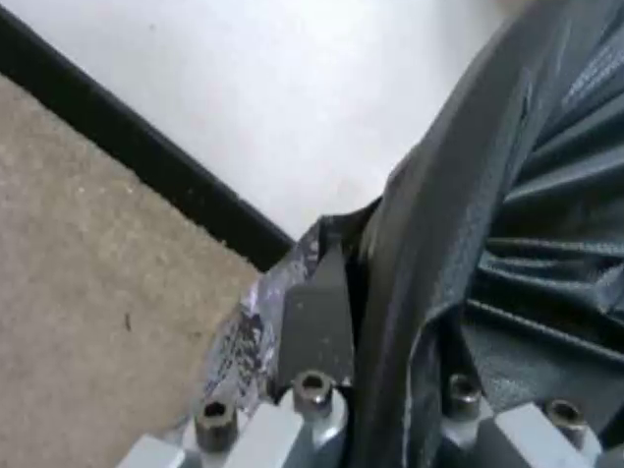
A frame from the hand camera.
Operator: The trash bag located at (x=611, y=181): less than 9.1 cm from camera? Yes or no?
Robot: no
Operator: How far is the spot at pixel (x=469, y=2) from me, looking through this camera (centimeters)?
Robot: 44.4
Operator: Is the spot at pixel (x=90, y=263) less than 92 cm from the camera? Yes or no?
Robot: yes
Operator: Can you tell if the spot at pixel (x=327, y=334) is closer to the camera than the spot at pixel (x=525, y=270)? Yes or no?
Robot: yes
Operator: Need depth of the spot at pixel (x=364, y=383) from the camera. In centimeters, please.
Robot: 10.3
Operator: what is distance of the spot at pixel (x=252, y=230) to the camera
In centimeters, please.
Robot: 57.6
